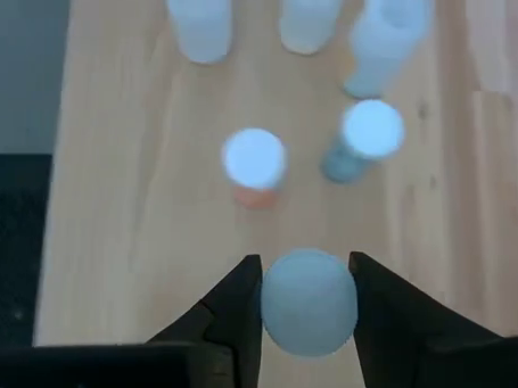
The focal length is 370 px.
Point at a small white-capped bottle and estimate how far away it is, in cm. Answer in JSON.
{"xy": [208, 49], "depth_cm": 21.4}
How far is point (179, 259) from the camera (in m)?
0.21
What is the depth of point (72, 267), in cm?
20.3
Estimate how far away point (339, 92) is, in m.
0.23
